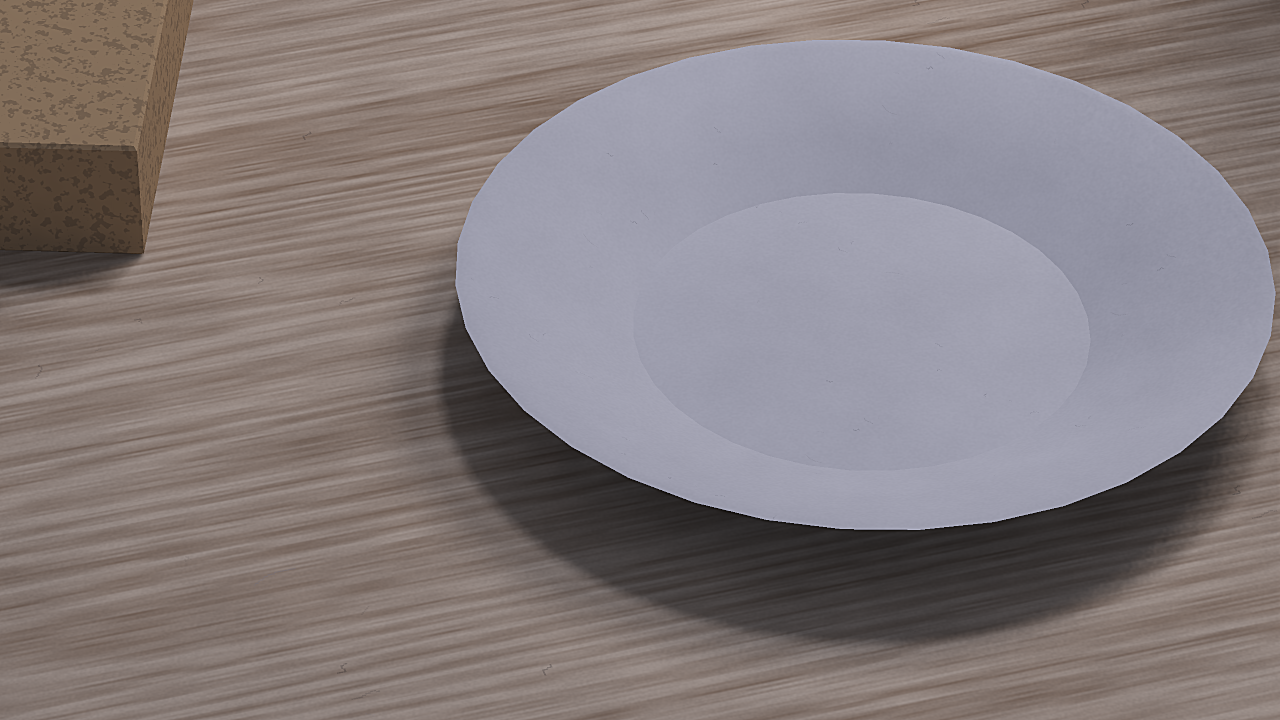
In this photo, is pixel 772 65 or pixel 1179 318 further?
pixel 772 65

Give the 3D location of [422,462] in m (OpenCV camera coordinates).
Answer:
(-0.044, 0.021, 0.924)

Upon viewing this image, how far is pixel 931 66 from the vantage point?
100.6cm

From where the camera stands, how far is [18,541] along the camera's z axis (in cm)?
90.3

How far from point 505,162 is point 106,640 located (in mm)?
152

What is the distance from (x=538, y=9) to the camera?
105.5 centimetres

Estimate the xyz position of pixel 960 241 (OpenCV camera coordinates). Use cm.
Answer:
(6.8, -2.5, 97.9)

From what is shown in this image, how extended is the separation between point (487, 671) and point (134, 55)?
0.186m

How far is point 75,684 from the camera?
0.871 metres

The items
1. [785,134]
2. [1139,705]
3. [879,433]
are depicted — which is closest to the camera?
[1139,705]

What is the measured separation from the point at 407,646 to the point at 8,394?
114 mm

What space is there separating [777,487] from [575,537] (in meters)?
0.042

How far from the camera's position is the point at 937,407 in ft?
3.064

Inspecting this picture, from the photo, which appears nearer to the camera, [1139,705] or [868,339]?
[1139,705]

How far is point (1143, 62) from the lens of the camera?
40.97 inches

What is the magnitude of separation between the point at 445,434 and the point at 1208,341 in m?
0.156

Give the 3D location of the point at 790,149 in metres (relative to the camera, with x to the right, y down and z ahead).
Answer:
(0.033, -0.046, 0.996)

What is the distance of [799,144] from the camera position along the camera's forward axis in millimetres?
997

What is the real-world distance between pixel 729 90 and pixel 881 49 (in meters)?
0.036

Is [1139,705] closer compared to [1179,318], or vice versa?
[1139,705]

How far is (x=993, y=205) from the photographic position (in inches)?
38.84

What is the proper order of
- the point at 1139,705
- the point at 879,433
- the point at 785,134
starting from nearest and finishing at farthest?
the point at 1139,705, the point at 879,433, the point at 785,134

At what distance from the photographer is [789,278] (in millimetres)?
968
